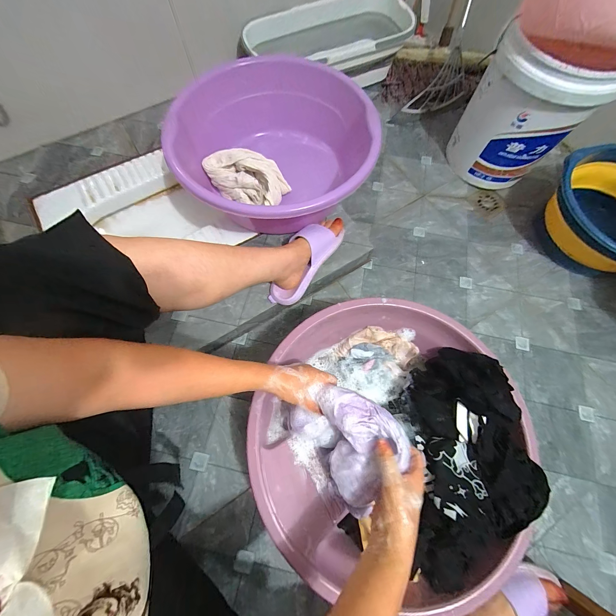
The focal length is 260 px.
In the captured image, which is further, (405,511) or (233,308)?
(233,308)

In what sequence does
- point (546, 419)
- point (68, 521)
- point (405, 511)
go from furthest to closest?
point (546, 419)
point (405, 511)
point (68, 521)

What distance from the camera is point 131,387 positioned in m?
0.30

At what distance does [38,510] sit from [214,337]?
1.432ft

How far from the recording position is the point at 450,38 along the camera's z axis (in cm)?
92.2

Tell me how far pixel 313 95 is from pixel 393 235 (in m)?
0.43

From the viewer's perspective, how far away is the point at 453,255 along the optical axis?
2.479ft

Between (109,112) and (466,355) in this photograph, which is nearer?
(466,355)

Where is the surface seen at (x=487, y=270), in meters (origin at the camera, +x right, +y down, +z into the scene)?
(0.508, -0.106, 0.740)

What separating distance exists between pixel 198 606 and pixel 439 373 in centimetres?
51.7

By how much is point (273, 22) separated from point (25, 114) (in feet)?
2.53

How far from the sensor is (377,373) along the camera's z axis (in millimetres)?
562

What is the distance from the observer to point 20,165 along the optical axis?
758mm

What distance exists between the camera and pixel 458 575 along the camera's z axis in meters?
0.38

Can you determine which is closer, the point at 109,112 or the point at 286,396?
the point at 286,396

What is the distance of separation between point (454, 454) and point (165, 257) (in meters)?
0.53

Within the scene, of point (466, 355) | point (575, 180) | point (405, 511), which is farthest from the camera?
point (575, 180)

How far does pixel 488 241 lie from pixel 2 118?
1.40 meters

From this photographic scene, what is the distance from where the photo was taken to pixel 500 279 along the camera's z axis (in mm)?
732

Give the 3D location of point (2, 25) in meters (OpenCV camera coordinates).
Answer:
(-0.698, -0.647, 0.600)

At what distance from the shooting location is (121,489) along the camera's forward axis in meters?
0.27

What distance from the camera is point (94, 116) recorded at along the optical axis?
31.55 inches

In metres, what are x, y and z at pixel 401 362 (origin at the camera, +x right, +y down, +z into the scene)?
(0.212, 0.124, 0.591)
